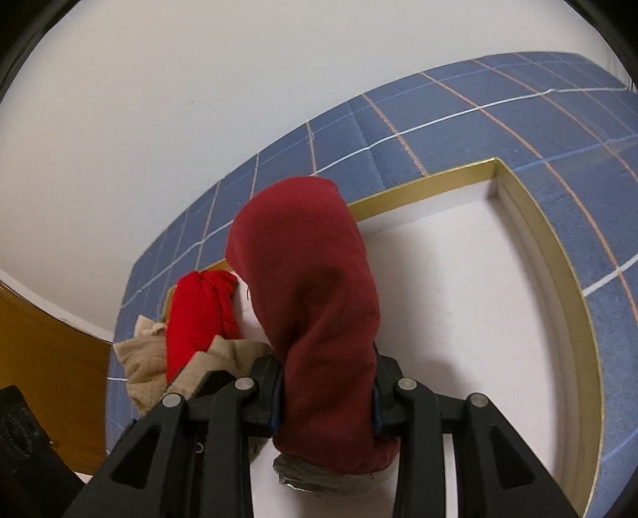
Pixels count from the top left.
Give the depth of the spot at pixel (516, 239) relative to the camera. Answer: I'd say 133 millimetres.
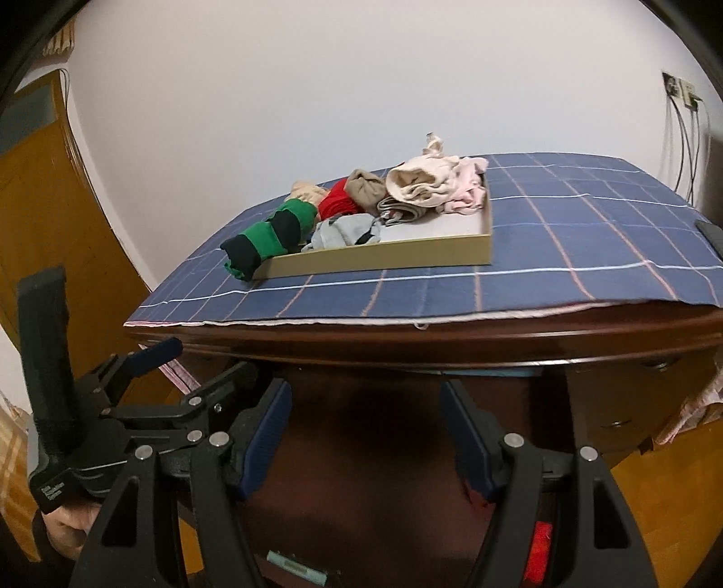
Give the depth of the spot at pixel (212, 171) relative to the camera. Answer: I'd say 765 millimetres.
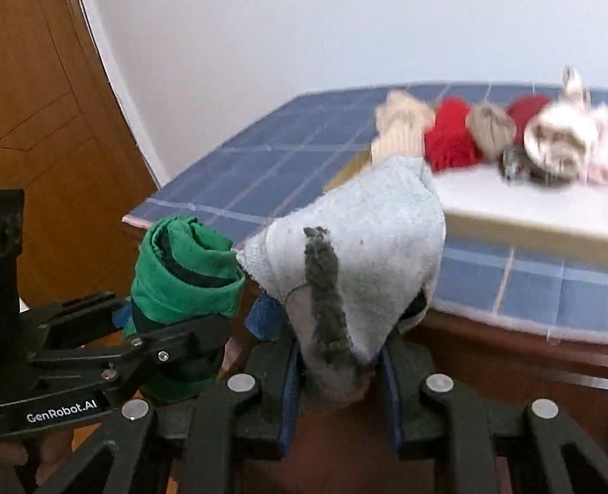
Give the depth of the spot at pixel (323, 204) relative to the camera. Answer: I'd say 94 millimetres.
